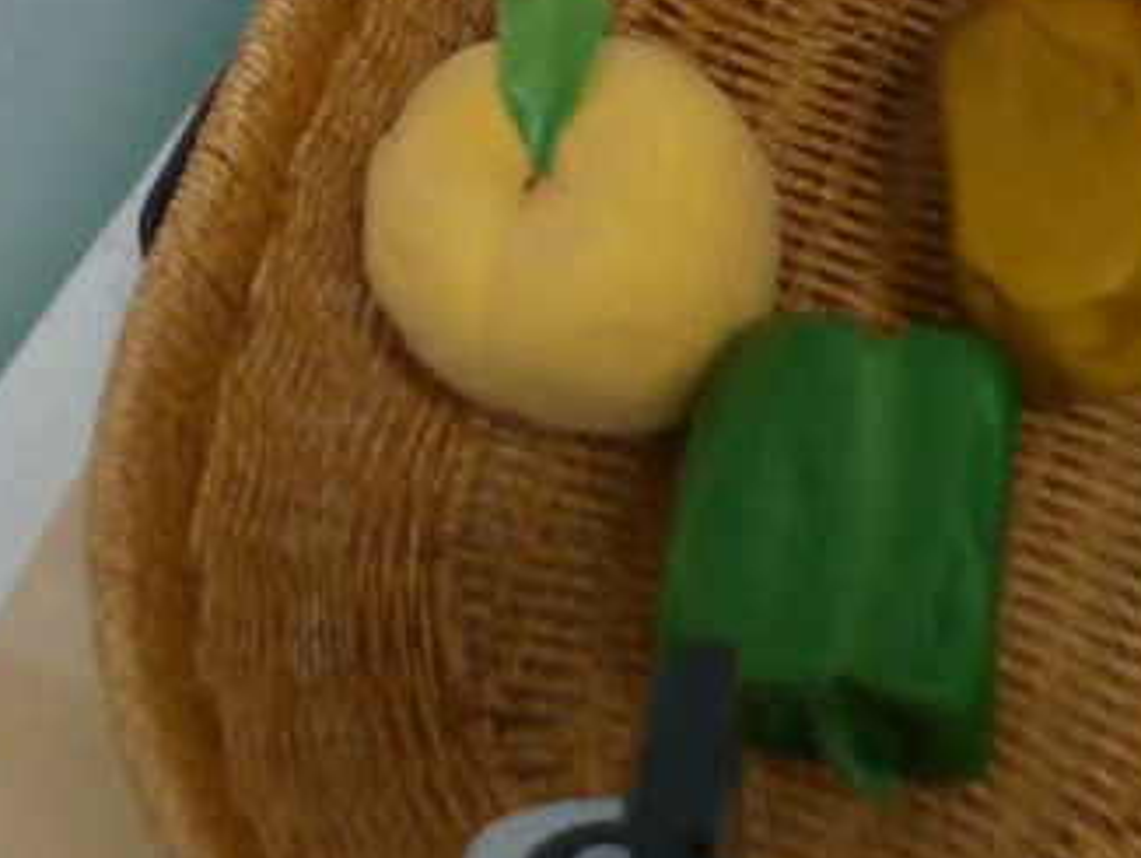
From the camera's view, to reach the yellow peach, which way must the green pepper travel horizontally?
left
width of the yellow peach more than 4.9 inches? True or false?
false
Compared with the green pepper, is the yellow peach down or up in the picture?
up
